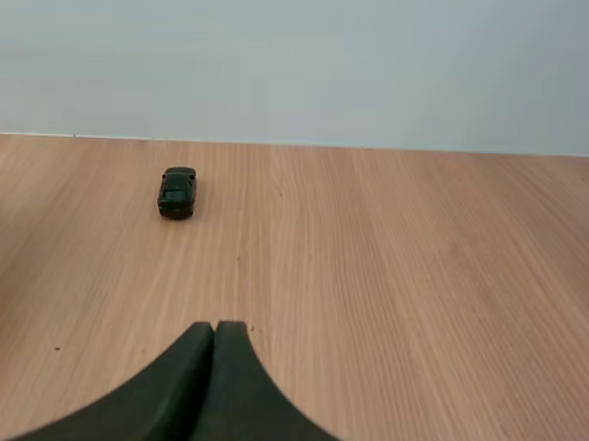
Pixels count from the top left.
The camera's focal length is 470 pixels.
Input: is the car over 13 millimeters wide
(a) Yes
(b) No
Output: a
